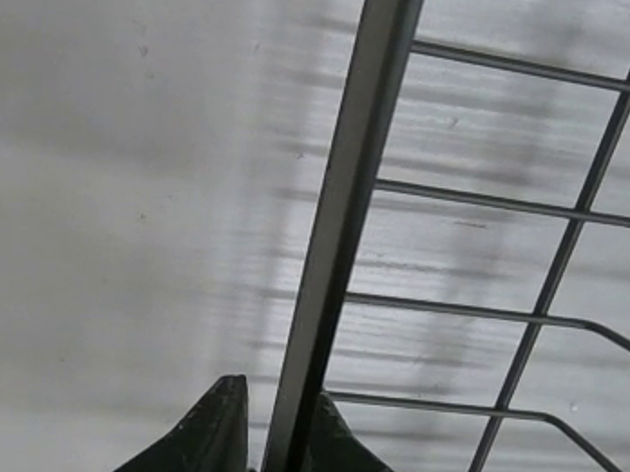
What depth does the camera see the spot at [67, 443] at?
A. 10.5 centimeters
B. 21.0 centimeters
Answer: B.
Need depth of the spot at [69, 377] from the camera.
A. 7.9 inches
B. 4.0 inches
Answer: A.
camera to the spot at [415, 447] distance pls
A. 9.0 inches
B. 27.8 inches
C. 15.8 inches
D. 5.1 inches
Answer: A.
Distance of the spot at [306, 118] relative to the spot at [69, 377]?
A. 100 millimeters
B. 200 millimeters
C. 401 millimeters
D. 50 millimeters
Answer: A.
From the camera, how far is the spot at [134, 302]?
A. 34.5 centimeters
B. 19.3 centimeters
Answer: B.
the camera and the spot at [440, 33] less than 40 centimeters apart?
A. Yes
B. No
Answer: A.
